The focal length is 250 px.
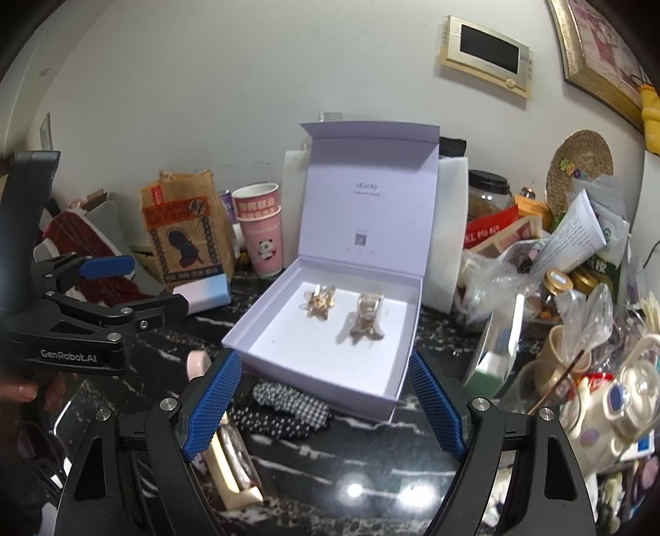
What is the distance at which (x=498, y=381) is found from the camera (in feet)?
0.698

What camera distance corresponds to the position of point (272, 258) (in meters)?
0.498

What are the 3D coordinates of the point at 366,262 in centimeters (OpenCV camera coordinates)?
(6.9, -3.2, 41.8)

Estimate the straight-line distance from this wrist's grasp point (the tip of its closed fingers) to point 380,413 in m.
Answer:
0.174

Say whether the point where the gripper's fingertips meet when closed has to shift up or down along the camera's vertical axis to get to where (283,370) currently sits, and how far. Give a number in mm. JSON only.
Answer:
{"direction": "down", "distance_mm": 65}

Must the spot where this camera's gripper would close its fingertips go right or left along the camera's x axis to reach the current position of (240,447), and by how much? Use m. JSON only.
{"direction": "left", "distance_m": 0.085}

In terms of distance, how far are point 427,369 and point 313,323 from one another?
0.311 m

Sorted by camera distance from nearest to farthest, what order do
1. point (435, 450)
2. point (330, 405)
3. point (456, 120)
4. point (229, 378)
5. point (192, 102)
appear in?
point (229, 378), point (435, 450), point (330, 405), point (456, 120), point (192, 102)

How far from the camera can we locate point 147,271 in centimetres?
96.2

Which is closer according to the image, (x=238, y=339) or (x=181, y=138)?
(x=238, y=339)

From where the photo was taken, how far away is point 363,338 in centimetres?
36.8

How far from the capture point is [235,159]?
66.0cm

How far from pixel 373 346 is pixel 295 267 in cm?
19.9

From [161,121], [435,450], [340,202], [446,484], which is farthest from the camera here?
[161,121]

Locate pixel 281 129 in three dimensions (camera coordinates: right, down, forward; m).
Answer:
(-0.118, -0.404, 0.579)

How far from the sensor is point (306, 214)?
445mm

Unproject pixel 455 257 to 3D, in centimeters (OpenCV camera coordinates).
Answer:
(19.4, -3.6, 34.5)

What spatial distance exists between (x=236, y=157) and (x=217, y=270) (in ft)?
1.273

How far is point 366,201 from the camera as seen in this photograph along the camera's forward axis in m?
0.400

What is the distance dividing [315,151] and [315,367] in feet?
1.193

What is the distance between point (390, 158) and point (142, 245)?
1164mm

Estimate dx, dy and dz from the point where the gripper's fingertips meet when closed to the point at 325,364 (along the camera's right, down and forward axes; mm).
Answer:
(-1, 77, 205)

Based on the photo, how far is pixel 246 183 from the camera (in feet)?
2.280

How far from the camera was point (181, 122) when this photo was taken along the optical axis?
2.015 feet

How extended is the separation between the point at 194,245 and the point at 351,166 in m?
0.325

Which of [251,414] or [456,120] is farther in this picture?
[456,120]

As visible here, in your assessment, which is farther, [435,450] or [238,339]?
[238,339]
